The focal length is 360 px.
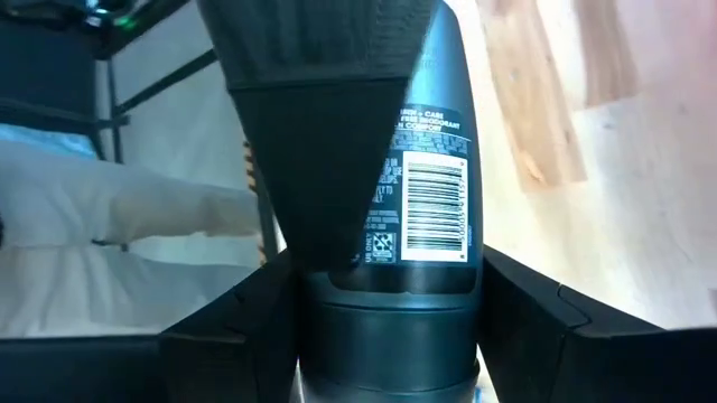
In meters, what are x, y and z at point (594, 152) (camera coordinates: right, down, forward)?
(0.164, -0.032, 0.248)

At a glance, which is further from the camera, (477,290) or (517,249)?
(517,249)

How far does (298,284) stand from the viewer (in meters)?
0.084

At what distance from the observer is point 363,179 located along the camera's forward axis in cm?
6.4

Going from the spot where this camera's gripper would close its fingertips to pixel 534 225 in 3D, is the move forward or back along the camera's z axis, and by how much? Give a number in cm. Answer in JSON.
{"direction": "forward", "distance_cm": 15.4}

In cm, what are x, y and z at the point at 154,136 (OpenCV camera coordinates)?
(-101.5, -32.2, 183.0)

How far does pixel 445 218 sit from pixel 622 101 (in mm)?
241

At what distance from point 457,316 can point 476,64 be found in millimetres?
262

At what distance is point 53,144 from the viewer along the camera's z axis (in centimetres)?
175.7

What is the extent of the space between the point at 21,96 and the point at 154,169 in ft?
2.250

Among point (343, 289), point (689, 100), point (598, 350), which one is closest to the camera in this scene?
point (598, 350)

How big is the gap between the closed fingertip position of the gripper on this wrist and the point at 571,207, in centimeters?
20.1

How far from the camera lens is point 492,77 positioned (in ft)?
0.927

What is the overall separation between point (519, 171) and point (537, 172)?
12 millimetres

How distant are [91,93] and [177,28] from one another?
2.264ft

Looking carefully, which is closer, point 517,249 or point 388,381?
point 388,381

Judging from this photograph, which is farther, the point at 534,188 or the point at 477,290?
the point at 534,188

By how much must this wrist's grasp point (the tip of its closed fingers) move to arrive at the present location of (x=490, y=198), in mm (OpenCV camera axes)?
(92, -19, 170)

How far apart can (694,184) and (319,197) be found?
0.875 feet

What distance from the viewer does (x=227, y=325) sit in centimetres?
6.0

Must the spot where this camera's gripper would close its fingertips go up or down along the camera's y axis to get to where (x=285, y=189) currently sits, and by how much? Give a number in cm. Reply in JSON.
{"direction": "up", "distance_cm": 2.0}

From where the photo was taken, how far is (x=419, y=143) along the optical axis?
3.01 inches

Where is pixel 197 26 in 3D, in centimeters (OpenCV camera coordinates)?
(-74.9, -82.5, 172.2)

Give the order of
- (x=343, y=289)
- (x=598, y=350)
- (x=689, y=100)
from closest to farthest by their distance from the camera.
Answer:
1. (x=598, y=350)
2. (x=343, y=289)
3. (x=689, y=100)

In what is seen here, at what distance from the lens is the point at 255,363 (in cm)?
6.2

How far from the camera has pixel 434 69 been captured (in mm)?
81

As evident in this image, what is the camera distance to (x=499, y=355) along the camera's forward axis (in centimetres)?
8.1
